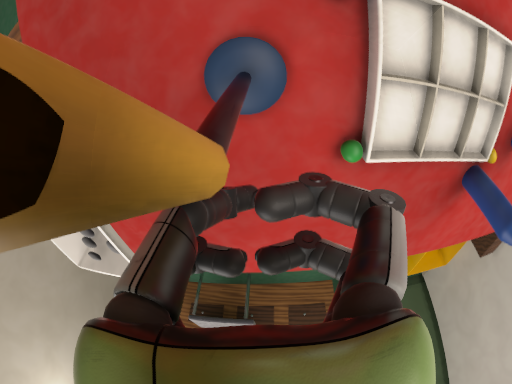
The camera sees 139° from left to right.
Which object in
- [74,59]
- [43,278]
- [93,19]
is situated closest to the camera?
[93,19]

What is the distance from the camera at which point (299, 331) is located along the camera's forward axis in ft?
0.11

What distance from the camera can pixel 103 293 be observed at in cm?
180.8

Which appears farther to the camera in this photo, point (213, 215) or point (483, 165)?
point (483, 165)

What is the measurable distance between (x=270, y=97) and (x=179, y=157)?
0.657 ft

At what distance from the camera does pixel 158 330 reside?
1.29 inches

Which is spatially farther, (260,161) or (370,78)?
(260,161)

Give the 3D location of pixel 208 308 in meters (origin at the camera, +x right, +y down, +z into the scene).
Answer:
(-0.531, 1.301, 2.068)

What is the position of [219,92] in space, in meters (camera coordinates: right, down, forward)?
(-0.039, -0.105, 0.203)

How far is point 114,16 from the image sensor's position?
14.6 cm

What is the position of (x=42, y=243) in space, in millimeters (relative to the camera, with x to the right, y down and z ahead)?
(-1903, 459, 1144)

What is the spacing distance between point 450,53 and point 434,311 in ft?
10.68

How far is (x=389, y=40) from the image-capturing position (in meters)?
0.16

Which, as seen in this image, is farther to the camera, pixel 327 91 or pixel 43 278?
pixel 43 278

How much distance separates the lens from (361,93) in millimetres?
208

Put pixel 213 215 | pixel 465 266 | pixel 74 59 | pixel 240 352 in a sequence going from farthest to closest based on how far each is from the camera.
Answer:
pixel 465 266 > pixel 74 59 > pixel 213 215 > pixel 240 352

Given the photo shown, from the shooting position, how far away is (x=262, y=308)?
2.02 meters

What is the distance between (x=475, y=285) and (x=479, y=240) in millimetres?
597

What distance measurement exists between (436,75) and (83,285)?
2710mm

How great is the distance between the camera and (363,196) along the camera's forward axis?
3.11 inches

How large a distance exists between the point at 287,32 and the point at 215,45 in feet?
0.25

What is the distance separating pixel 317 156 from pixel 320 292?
2.23 meters

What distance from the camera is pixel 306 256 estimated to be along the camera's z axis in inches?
4.27
